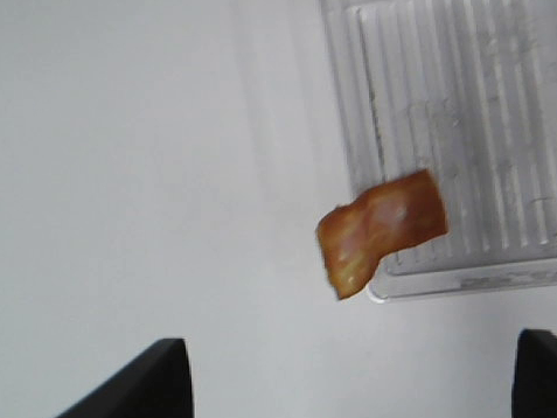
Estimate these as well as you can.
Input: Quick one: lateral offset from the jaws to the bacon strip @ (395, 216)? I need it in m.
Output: Close to 0.032 m right.
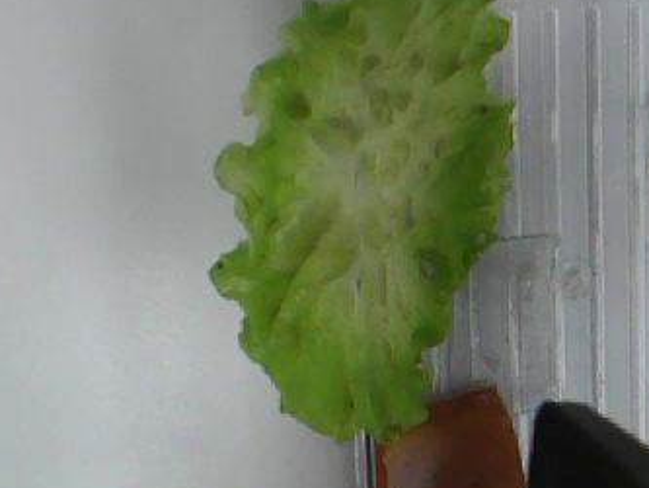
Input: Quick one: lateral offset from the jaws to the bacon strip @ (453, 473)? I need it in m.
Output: Close to 0.065 m right.
